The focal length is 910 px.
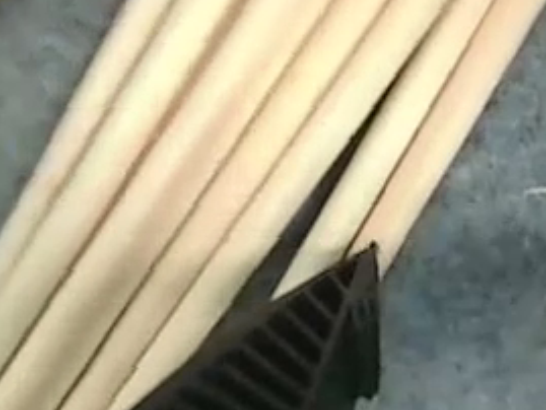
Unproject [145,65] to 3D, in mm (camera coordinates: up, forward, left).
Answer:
(18, 123, 17)

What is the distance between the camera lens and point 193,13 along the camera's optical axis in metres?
0.118

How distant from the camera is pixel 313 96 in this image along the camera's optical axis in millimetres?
121

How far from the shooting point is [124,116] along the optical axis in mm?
127

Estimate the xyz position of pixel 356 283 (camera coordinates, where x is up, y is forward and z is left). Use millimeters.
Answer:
(-10, 122, -11)

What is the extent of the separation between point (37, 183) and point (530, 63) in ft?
0.234

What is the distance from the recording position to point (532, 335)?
0.132m

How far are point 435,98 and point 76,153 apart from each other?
5.1cm

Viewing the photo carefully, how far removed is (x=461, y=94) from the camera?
0.117 metres

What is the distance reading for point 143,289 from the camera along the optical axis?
0.457ft

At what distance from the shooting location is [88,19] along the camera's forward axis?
5.01 inches

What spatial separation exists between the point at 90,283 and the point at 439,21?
63 millimetres

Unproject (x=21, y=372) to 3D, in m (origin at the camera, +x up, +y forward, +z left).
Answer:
(-0.025, 0.148, 0.037)

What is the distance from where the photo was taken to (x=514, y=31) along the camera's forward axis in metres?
0.112

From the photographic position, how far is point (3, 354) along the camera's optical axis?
148 mm

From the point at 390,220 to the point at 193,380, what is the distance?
0.037 m
